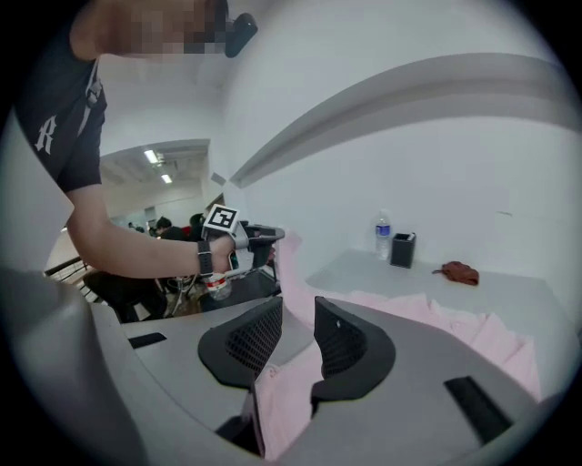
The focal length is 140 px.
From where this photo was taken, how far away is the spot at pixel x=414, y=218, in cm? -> 47 centimeters.
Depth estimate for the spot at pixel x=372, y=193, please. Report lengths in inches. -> 23 inches.
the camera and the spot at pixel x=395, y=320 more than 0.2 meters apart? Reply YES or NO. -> YES.
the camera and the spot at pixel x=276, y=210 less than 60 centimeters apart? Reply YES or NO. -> NO.
